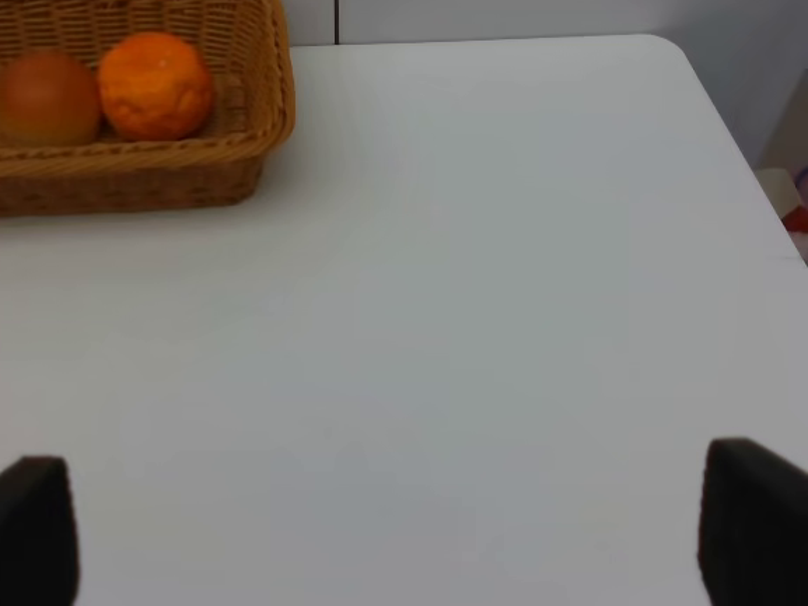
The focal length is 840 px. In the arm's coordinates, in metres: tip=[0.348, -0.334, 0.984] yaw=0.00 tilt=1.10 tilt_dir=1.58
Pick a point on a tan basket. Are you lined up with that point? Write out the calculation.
Tan basket: at (95, 172)
Going straight down, the gripper lands: below the picture
Offset right in the picture ≈ -0.154 m
Offset up in the picture ≈ 0.296 m
Picture right, in the arm's axes = (cos(yaw), sin(yaw)) = (cos(0.00), sin(0.00)) = (1.000, 0.000)
Picture up, in the arm's axes = (-sin(yaw), cos(yaw)) = (0.000, 1.000)
Move = offset right × picture right + offset up × picture up = -0.154 × (1.000, 0.000) + 0.296 × (0.000, 1.000) = (-0.154, 0.296) m
New position = tip + move = (0.348, -0.334) + (-0.154, 0.296) = (0.194, -0.038) m
Distance to move = √((-0.154)² + 0.296²) = 0.334 m
Lined up (within 0.02 m)? 0.334 ≥ 0.02, so no
